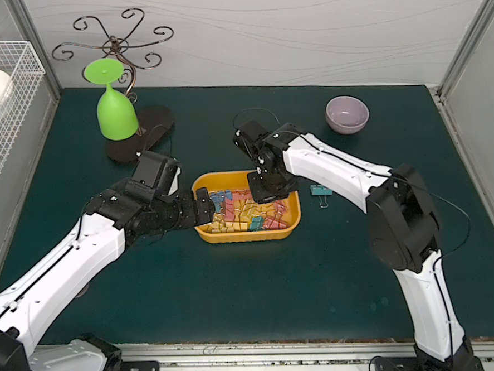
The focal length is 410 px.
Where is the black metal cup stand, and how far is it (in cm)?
(154, 123), 113.9 cm
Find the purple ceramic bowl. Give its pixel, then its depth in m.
(346, 114), 1.147 m
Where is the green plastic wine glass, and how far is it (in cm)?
(118, 119), 87.0 cm
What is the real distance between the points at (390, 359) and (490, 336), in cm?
21.9
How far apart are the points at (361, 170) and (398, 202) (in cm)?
7.9
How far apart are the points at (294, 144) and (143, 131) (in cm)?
54.9
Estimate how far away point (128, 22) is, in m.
0.93
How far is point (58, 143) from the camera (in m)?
1.12
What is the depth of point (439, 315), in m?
0.62
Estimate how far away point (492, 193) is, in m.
1.07
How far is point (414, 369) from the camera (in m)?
0.76
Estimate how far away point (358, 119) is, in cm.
112.0
